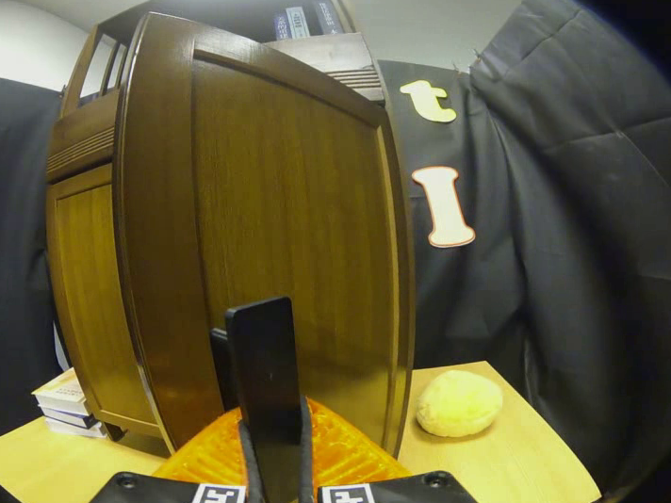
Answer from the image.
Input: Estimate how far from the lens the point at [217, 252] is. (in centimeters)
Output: 14.7 centimeters
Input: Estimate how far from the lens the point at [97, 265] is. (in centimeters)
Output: 34.0 centimeters
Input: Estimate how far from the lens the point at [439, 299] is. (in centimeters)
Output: 100.1 centimeters
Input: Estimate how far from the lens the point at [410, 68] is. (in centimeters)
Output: 112.7 centimeters
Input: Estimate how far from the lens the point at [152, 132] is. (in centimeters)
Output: 11.3 centimeters
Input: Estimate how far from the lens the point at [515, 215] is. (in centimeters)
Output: 93.6 centimeters
